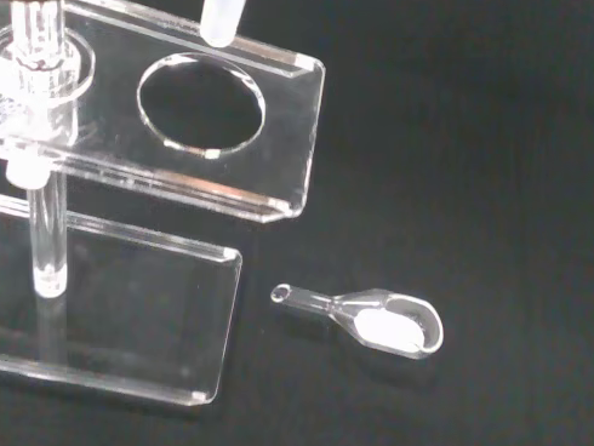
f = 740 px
**Question:** What is the distance between the camera and the surface at x=393, y=350?
**Answer:** Approximately 0.445 m.

**Question:** Give me the range from the camera to the surface at x=241, y=410.
**Answer:** Approximately 0.406 m.

**Question:** Determine whether the surface at x=102, y=62 is located at a distance greater than 0.2 m from the camera. Write 1 for yes and 0 for no.
**Answer:** 1

**Question:** Which would the camera see as farther away: the surface at x=466, y=263 or the surface at x=201, y=101?
**Answer:** The surface at x=466, y=263.

**Question:** What's the range from the camera to the surface at x=209, y=409?
**Answer:** Approximately 0.401 m.

**Question:** Find the real distance, not the image one, between the surface at x=393, y=350 and the surface at x=209, y=409.
**Answer:** Approximately 0.116 m.

